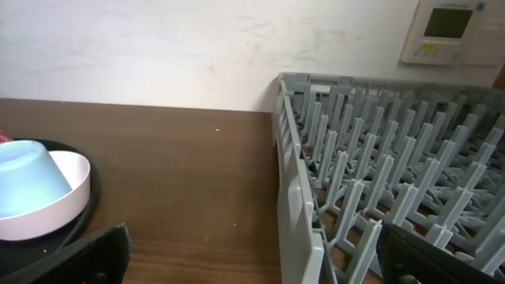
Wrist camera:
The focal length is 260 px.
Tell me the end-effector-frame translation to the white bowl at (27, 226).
22.9 cm left / 11.6 cm down / 12.7 cm forward
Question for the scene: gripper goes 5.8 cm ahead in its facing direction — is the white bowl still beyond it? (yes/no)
yes
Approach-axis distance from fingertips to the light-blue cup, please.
14.9 cm
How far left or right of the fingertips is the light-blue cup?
22.6 cm left
